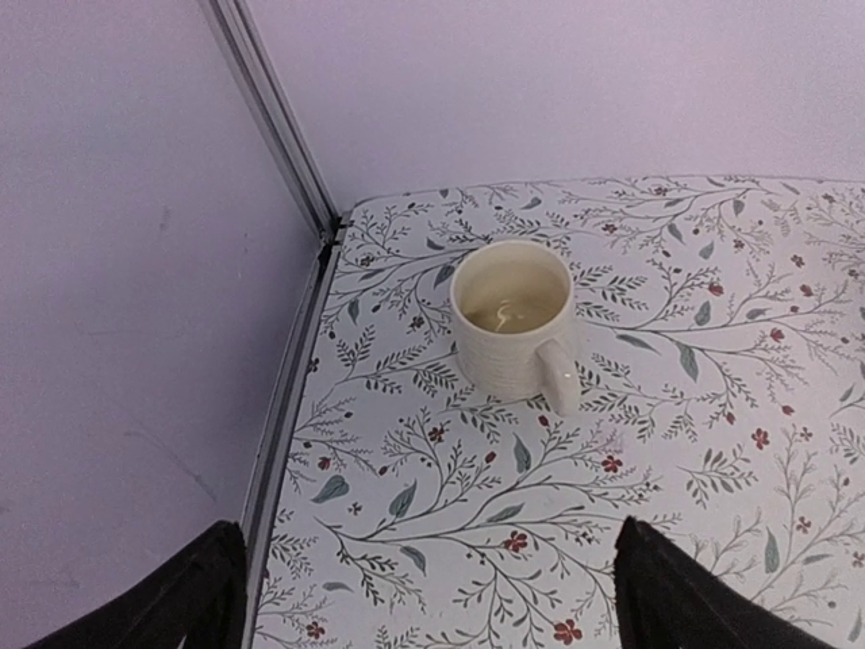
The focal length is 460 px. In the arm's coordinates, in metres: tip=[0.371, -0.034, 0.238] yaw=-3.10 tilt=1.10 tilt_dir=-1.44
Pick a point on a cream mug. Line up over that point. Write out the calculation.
Cream mug: at (511, 287)
Going straight down, the gripper lands at: (494, 595)
Offset right in the image ~ 0.034 m
Offset up in the image ~ 0.230 m
Image right, in the arm's axes = (cos(yaw), sin(yaw)) = (cos(-3.10), sin(-3.10)) = (-0.999, -0.042)
Image up, in the arm's axes = (-sin(yaw), cos(yaw)) = (0.042, -0.999)
Move = offset right * image right + offset up * image up = 0.034 * (-0.999, -0.042) + 0.230 * (0.042, -0.999) = (-0.024, -0.231) m
New position = tip + move = (0.371, -0.034) + (-0.024, -0.231) = (0.347, -0.265) m
Distance to move = sqrt((-0.024)**2 + (-0.231)**2) = 0.232 m
Lined up before moving (within 0.02 m)? 0.232 >= 0.02, so no
